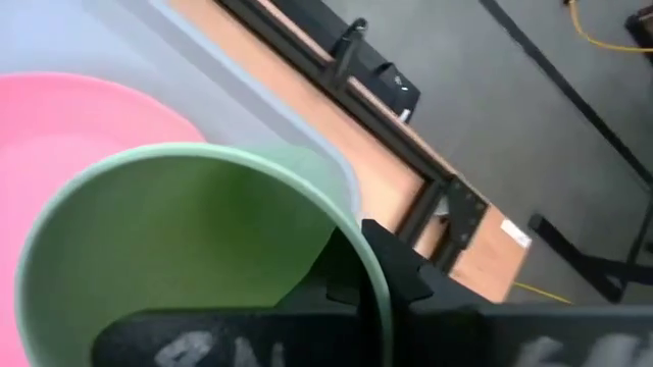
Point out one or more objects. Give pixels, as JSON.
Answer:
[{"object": "light-green cup", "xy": [174, 266]}]

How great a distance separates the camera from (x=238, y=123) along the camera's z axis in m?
0.29

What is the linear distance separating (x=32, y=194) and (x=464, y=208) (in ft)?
1.24

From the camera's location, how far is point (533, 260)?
159.1 centimetres

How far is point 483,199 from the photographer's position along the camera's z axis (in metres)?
0.36

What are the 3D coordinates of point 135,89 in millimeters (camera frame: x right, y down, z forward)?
(-153, -75, 264)

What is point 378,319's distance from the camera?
6.7cm

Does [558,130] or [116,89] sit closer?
[116,89]

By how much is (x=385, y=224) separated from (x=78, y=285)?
0.28m

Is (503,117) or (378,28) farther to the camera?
(503,117)

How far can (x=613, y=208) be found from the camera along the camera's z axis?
72.87 inches

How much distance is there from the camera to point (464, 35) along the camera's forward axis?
1.48m

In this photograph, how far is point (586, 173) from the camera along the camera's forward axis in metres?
1.77

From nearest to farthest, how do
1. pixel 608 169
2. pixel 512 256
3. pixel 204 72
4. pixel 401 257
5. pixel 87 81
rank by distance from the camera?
pixel 401 257
pixel 87 81
pixel 204 72
pixel 512 256
pixel 608 169

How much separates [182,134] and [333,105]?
14.2 cm

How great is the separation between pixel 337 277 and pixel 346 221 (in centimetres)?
1.2

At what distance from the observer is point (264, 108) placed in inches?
11.72

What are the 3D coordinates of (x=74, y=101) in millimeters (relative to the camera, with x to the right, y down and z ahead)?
(-183, -59, 240)
